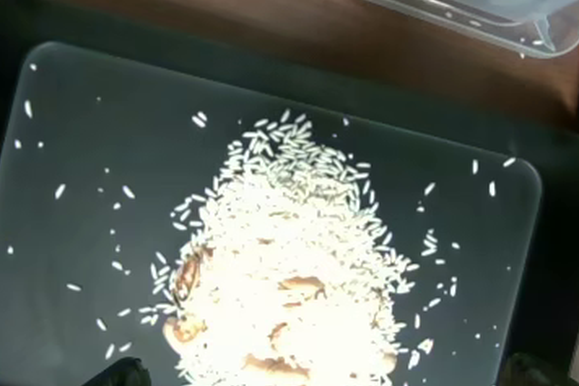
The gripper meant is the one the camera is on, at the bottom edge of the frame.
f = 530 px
Question: What's the distance from my viewpoint to the black tray located at x=51, y=54? A rough figure will do.
Answer: 23cm

Question: Q: in the gripper's own frame, how should the end effector translate to align with the black tray located at x=51, y=54? A rough figure will do.
Answer: left 12cm / up 3cm

